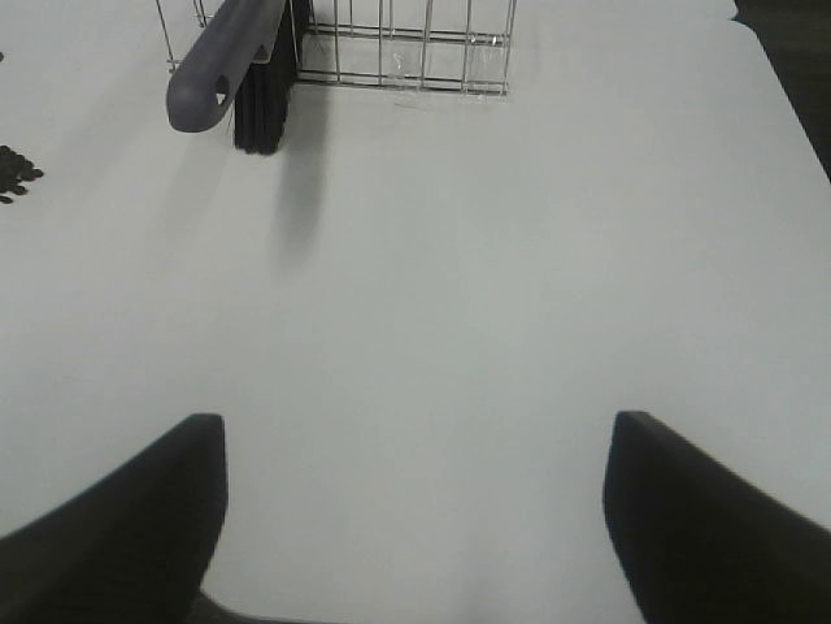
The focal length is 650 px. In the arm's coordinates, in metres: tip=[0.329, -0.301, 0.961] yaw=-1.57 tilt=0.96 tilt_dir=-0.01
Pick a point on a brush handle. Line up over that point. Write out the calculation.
Brush handle: pixel (213, 64)
Where the gripper would land: below the image
Error right in the image: about -0.103 m
Error up in the image: about 0.261 m
Image right, in the arm's axes = (cos(yaw), sin(yaw)) = (cos(-1.57), sin(-1.57)) = (0.001, -1.000)
Image up, in the arm's axes = (-sin(yaw), cos(yaw)) = (1.000, 0.001)
Move = error right * image right + error up * image up = -0.103 * (0.001, -1.000) + 0.261 * (1.000, 0.001) = (0.261, 0.103) m
New position = tip + move = (0.329, -0.301) + (0.261, 0.103) = (0.590, -0.198) m
Length of the move = sqrt(0.261^2 + 0.103^2) = 0.281 m
Lined up before the move (within 0.02 m)? 0.281 >= 0.02, so no
